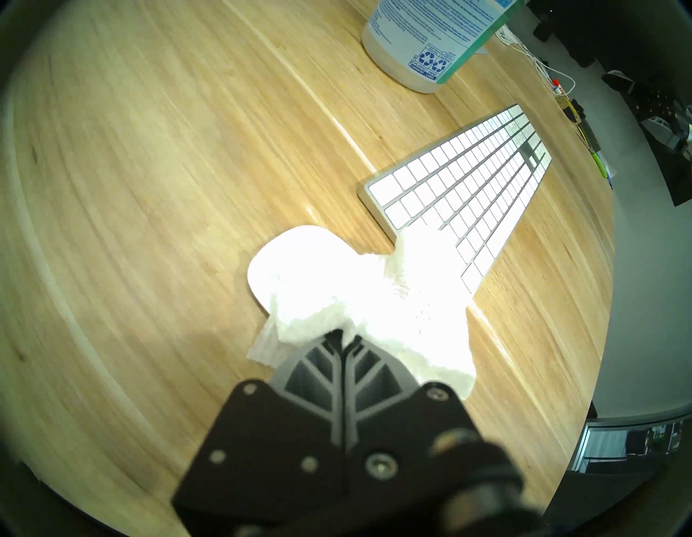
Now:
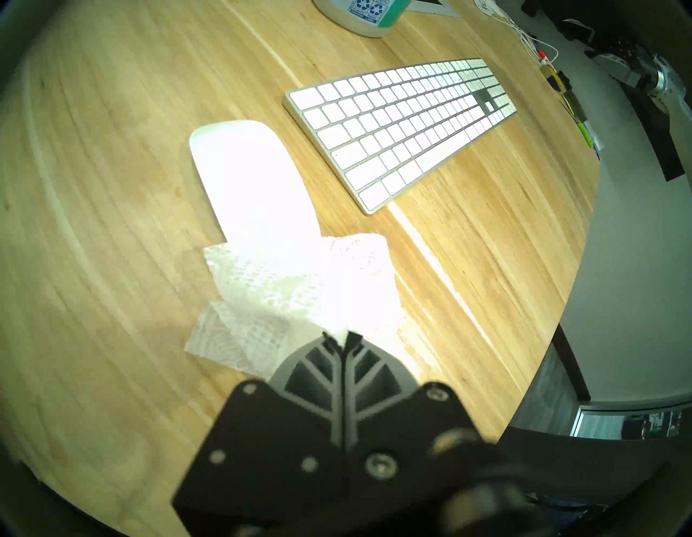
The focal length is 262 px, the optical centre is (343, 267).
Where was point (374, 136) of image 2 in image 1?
[451, 225]
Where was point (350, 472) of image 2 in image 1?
on the gripper
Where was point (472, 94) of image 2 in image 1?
[518, 151]
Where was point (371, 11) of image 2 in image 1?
[433, 67]
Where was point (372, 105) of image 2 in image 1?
[444, 187]
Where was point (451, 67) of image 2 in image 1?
[499, 122]
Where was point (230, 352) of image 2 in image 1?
hidden
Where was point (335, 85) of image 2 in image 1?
[410, 167]
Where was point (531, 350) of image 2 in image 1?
[577, 417]
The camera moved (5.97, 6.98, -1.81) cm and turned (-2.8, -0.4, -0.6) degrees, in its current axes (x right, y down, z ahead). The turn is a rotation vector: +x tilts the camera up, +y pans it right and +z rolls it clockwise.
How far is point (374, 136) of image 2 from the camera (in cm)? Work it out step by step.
Match in image 1: (451, 225)
Lens distortion: small
With the camera's turn undone = (451, 225) rotated by (2.8, 0.4, 0.6) degrees = (455, 213)
Shift in x = 455 - 374 = 81 px
Pixels from centre = 455 - 343 = 112 px
Depth = (focal length * move right - pixels from centre * move ahead) / shift = (262 * 5.97 - 112 * (-1.81)) / 81 = (1564.14 - (-202.72)) / 81 = 1766.86 / 81 = 21.8 cm
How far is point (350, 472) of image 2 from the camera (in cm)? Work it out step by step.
Match in image 1: it moves with the camera, so can't triangulate
Estimated depth ~ 4.9 cm
